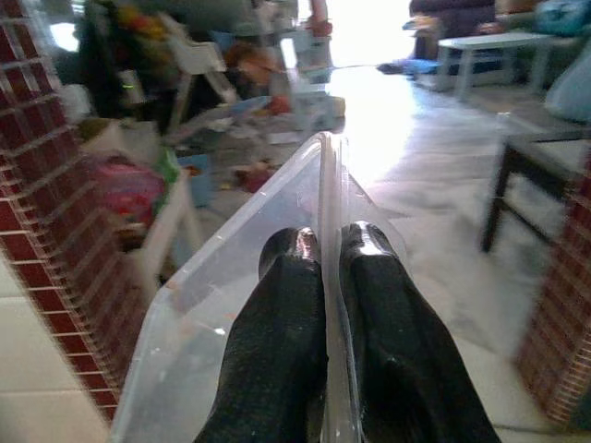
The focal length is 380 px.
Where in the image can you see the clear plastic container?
(231, 304)

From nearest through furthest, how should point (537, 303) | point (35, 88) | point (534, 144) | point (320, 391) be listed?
1. point (320, 391)
2. point (35, 88)
3. point (537, 303)
4. point (534, 144)

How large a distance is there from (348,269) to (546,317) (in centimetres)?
86.1

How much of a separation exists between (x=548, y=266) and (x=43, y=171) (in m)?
0.883

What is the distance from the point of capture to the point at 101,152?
0.916 meters

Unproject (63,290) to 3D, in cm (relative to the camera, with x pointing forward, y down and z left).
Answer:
(52.6, 10.4, 32.8)

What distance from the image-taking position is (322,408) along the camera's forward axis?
6.4 centimetres

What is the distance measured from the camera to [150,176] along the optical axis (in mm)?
949

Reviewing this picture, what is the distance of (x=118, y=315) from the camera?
0.661m

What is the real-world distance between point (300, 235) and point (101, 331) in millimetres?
630

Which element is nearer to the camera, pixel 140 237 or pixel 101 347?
pixel 101 347

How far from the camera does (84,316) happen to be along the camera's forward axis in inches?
22.04

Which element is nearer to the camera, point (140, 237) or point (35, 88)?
point (35, 88)

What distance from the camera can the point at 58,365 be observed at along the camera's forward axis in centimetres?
62.8

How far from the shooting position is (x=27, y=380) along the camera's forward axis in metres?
0.652

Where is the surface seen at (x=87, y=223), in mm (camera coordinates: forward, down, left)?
(589, 12, 329)

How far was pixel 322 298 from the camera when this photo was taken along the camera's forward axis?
2.69 inches

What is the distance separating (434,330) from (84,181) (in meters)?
0.641
